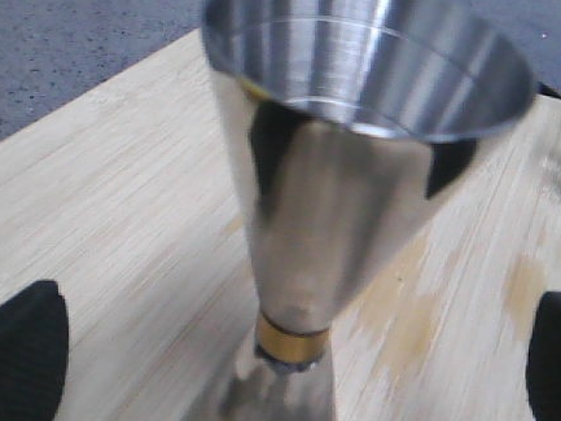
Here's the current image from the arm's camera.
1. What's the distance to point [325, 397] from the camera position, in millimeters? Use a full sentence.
Point [325, 397] is at a depth of 149 millimeters.
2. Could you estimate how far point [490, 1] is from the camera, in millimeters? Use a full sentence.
The distance from the camera to point [490, 1] is 457 millimeters.
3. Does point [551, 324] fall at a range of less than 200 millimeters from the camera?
yes
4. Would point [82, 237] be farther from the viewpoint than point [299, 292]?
yes
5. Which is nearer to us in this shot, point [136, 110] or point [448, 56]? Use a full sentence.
Checking point [136, 110] against point [448, 56], the one with less depth is point [448, 56].
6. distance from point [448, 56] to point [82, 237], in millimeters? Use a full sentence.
The direct distance between point [448, 56] and point [82, 237] works out to 140 millimeters.
